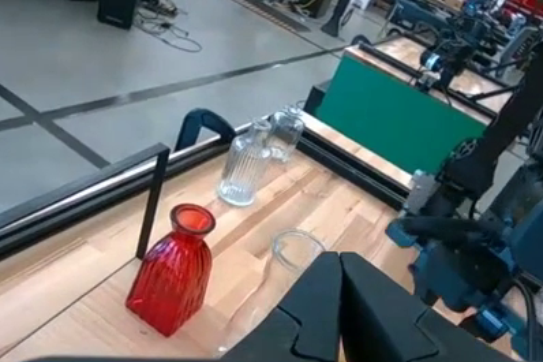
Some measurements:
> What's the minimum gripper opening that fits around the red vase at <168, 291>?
Approximately 0.056 meters
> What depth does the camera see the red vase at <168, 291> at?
Approximately 0.376 meters
